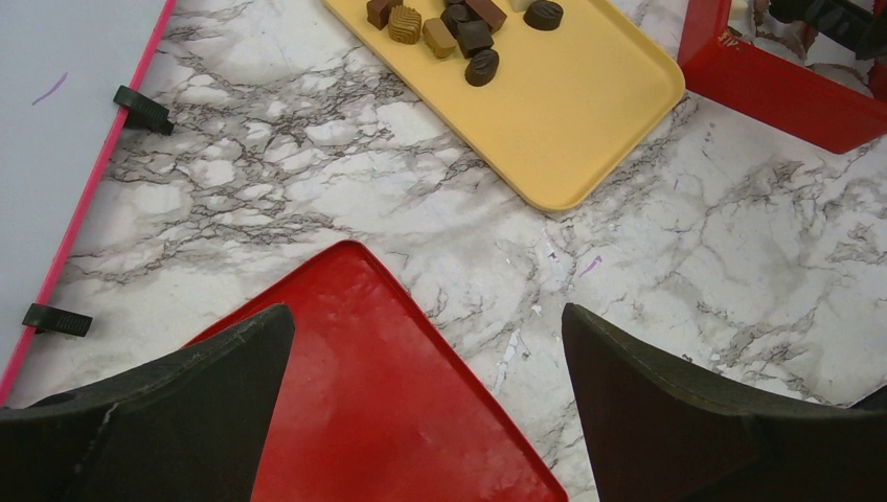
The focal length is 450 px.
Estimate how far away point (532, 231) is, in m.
0.371
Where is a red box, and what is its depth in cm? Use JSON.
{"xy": [768, 88], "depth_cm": 41.2}
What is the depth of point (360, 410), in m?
0.308
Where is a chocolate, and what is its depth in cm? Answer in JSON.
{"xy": [481, 68], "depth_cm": 38.5}
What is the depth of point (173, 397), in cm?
8.3
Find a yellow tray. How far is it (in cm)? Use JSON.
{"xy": [583, 89], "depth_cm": 41.7}
